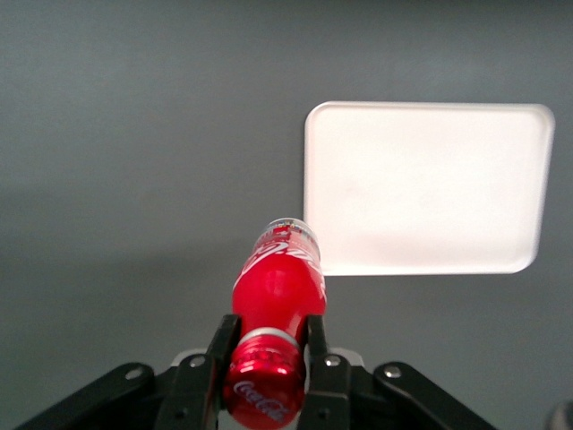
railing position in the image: Not in this picture
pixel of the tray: (430, 188)
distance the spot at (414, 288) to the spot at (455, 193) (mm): 171
